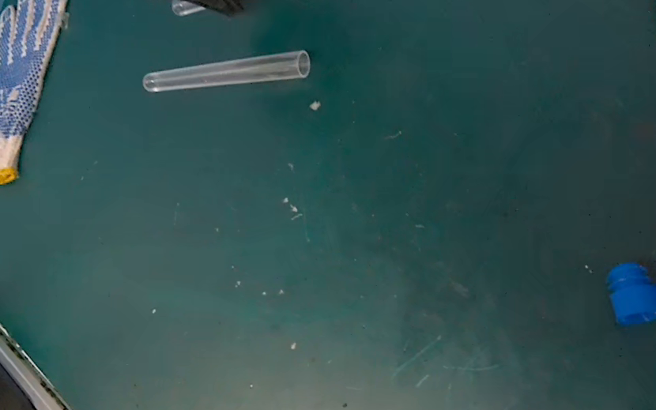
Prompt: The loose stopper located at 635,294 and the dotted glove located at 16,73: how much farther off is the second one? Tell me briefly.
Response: by 29.7 cm

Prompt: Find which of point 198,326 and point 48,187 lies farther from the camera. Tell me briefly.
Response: Point 48,187 is the farther one.

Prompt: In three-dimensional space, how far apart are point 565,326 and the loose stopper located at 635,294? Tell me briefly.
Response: Looks like 3.0 cm.

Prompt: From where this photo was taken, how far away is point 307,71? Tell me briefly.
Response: The depth is 36.2 cm.

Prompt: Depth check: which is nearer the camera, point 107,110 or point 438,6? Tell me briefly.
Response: The closer one is point 438,6.

